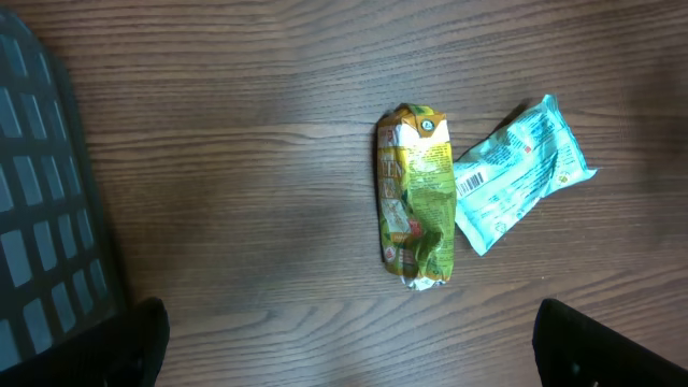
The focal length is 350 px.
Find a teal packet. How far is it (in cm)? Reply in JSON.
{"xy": [527, 162], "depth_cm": 29.5}
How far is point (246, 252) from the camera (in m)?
0.300
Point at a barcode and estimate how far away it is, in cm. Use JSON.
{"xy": [474, 182], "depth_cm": 29.4}
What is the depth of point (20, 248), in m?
0.170
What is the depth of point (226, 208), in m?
0.292
